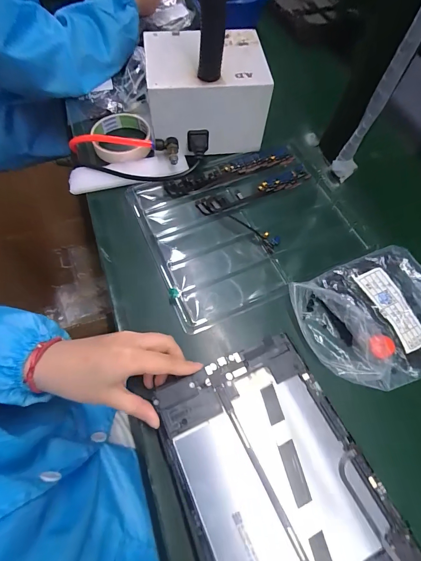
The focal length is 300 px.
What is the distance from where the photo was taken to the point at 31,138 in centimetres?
61.0

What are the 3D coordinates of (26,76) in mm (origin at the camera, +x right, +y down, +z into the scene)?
(-283, -314, 468)

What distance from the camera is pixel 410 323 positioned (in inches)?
13.39

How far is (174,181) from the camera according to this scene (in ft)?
1.395

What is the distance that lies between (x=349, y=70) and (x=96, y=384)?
0.883 m

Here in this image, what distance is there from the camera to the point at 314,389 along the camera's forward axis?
288 millimetres

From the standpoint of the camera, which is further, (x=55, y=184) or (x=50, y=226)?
(x=50, y=226)

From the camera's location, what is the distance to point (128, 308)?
1.169 ft

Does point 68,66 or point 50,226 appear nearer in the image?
point 68,66

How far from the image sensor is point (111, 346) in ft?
0.881

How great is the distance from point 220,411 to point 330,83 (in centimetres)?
84.9

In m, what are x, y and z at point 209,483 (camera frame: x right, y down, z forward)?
(-0.001, 0.170, 0.256)

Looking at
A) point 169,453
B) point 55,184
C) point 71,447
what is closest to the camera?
point 169,453

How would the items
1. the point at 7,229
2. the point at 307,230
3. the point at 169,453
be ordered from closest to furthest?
the point at 169,453 < the point at 307,230 < the point at 7,229

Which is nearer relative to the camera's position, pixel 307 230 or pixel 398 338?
pixel 398 338

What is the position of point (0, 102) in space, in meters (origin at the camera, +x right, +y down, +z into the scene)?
(-0.388, -0.330, 0.564)

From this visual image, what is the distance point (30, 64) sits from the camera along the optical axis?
1.469 ft

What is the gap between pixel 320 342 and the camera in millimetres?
342

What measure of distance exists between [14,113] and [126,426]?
601mm

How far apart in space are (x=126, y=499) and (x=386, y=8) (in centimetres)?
100.9

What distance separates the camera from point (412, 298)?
36.4 centimetres

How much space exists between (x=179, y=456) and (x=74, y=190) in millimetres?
351

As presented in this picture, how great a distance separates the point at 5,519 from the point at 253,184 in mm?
432
